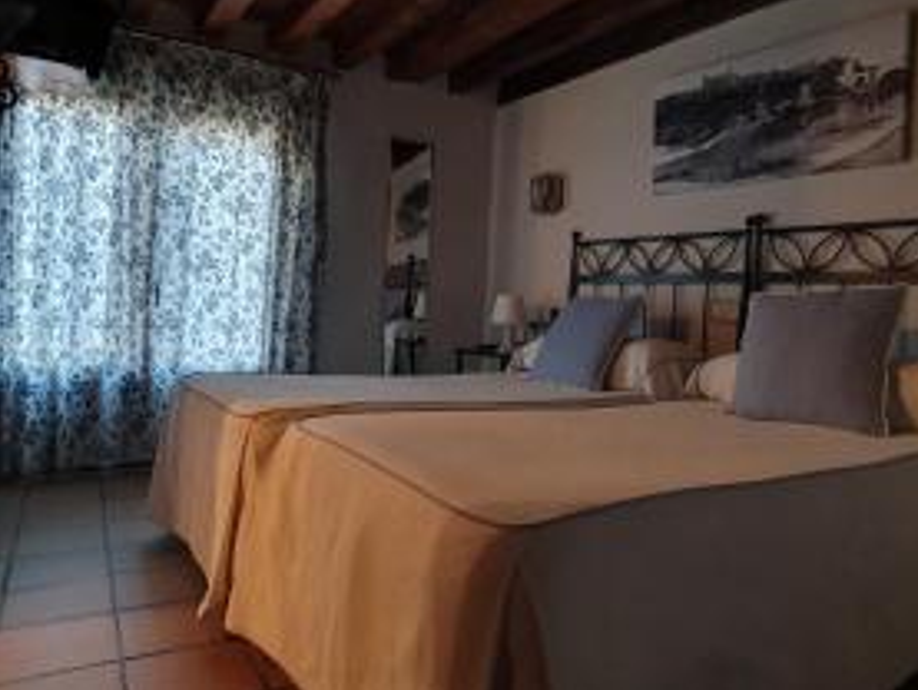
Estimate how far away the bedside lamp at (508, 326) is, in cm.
389.3
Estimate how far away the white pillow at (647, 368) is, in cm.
280.9
